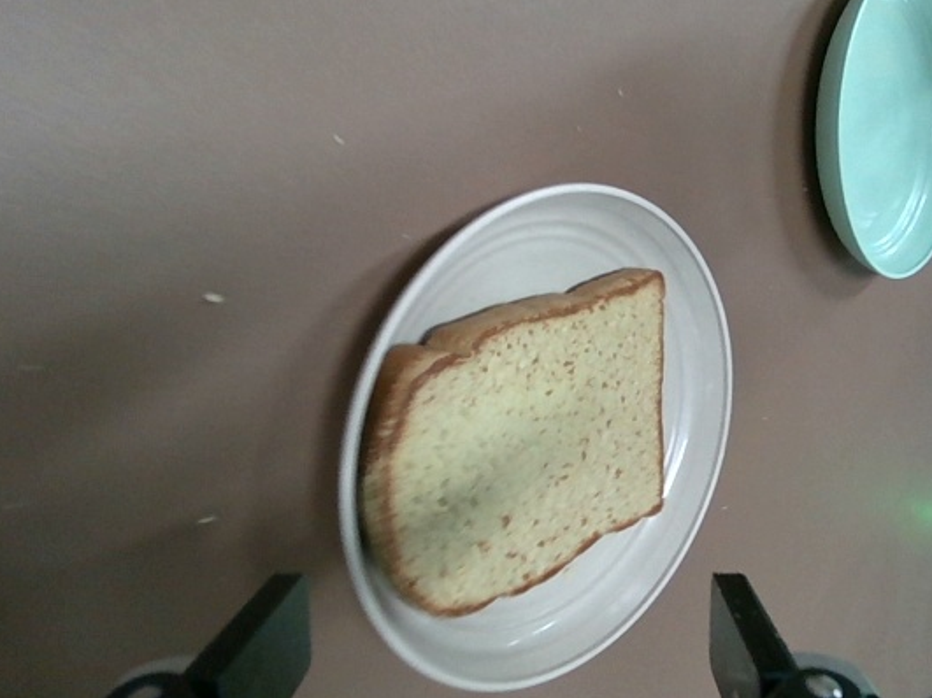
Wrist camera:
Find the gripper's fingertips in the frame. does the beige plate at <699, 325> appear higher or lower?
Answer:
higher
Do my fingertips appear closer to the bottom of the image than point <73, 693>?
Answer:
no
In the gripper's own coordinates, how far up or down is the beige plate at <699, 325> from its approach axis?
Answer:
5.0 cm up
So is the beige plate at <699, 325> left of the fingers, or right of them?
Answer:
right
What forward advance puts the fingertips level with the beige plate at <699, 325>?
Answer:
17.2 cm
